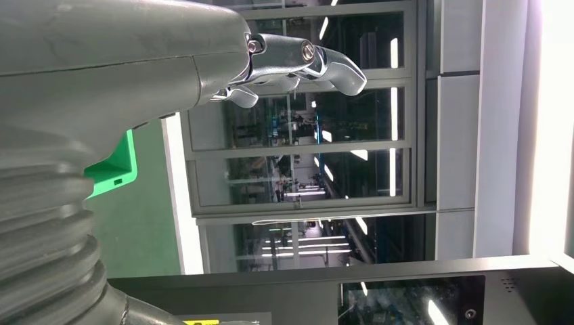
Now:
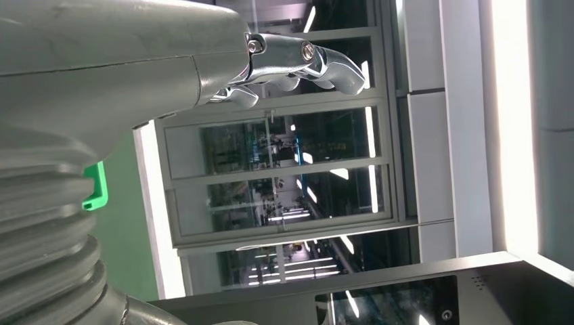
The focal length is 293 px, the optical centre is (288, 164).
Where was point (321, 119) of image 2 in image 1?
[344, 97]
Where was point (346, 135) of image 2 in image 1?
[369, 115]
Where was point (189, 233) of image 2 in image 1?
[208, 204]
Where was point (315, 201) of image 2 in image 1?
[331, 179]
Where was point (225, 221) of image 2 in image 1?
[242, 194]
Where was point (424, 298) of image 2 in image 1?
[448, 295]
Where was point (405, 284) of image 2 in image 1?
[429, 280]
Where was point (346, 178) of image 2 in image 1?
[366, 159]
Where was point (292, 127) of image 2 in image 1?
[313, 104]
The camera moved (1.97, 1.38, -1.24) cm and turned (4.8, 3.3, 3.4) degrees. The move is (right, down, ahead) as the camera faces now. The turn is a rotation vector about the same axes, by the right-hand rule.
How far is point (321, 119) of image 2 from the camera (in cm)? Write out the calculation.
Same point in image 1: (344, 97)
Lens distortion: small
Without the rotation = (344, 97) rotated by (-4.8, -3.3, -3.4) degrees = (323, 120)
Disparity in x = 323 − 321 = 2 px, too small to triangulate
Depth by eye ≈ 264.7 cm
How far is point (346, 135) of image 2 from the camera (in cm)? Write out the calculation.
Same point in image 1: (369, 115)
Lens distortion: small
Without the rotation = (369, 115) rotated by (-4.8, -3.3, -3.4) degrees = (348, 136)
Disparity in x = 348 − 346 = 2 px, too small to triangulate
Depth by eye ≈ 266.5 cm
